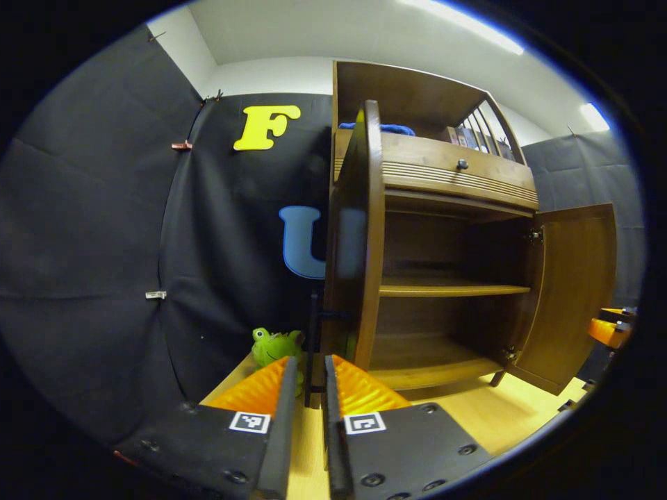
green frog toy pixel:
<274, 345>
